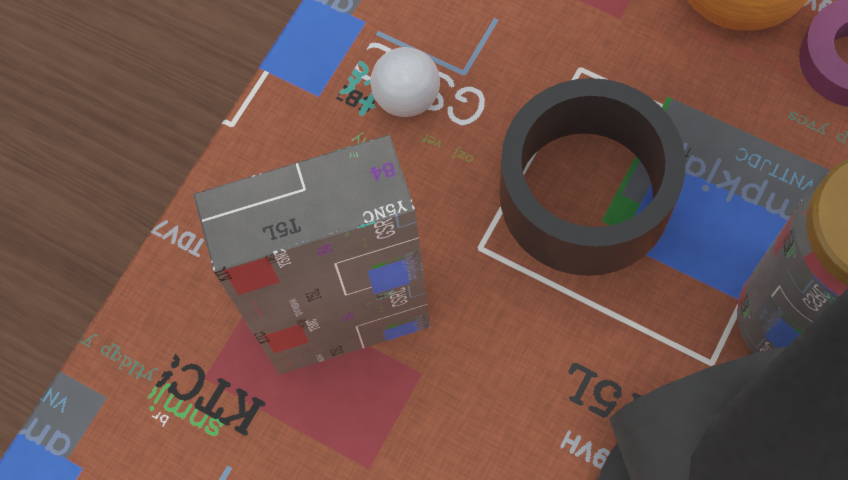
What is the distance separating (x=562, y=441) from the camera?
0.638m

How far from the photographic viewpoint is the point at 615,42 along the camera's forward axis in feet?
2.356

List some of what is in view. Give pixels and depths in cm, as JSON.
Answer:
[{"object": "box", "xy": [320, 253], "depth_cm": 51.0}, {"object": "ball", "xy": [405, 82], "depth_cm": 67.3}]

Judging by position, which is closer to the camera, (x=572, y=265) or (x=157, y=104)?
(x=572, y=265)

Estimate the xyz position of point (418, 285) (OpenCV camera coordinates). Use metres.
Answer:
(-0.003, 0.022, 0.589)

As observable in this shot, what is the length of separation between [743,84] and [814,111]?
0.043m

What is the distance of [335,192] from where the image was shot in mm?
501

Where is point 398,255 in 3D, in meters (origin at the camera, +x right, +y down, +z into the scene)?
(-0.011, 0.007, 0.541)

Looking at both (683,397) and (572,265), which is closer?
(683,397)

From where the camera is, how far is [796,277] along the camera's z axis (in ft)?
1.780

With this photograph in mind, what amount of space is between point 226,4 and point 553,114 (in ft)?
4.084

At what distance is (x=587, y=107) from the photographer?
0.667 metres

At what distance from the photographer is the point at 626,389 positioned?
25.43 inches

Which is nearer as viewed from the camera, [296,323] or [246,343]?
[296,323]

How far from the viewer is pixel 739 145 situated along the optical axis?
0.692 metres

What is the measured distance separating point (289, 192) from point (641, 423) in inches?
6.98

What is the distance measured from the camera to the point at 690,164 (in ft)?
2.261

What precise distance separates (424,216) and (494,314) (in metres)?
0.070
